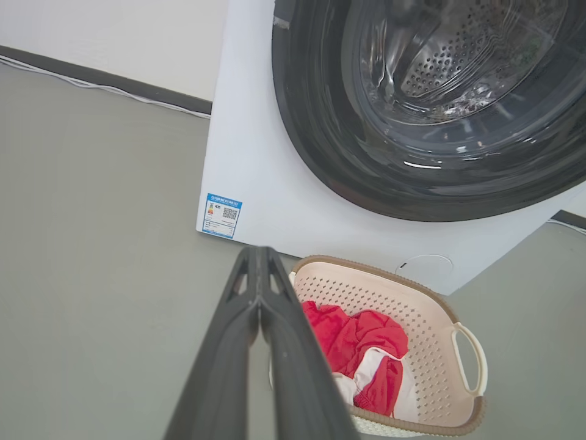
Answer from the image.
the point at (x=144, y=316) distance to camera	477 mm
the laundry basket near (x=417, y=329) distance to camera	554 mm
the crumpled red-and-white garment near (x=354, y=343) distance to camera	508 mm
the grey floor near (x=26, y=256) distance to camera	478 mm
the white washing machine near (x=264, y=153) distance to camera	456 mm
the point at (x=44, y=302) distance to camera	440 mm
